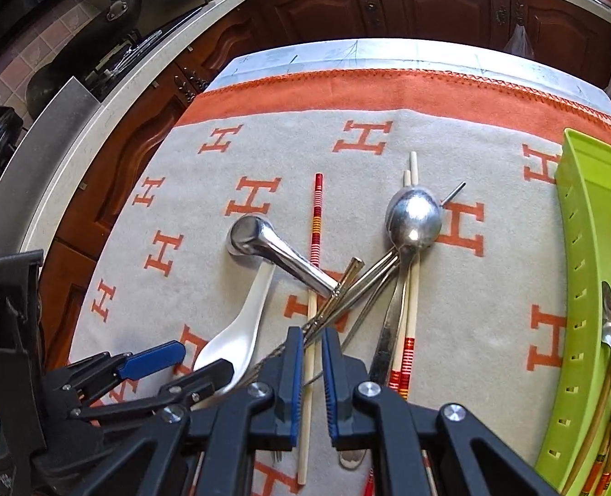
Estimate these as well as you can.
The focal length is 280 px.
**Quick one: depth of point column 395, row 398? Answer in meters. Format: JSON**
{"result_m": 0.070}

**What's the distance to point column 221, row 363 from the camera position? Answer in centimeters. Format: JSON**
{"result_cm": 16.1}

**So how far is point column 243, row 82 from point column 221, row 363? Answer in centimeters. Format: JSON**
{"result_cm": 39.3}

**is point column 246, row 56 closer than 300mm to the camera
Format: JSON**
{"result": false}

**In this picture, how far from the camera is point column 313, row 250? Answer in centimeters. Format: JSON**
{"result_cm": 20.3}

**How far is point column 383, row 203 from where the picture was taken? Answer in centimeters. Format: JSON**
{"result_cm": 20.5}

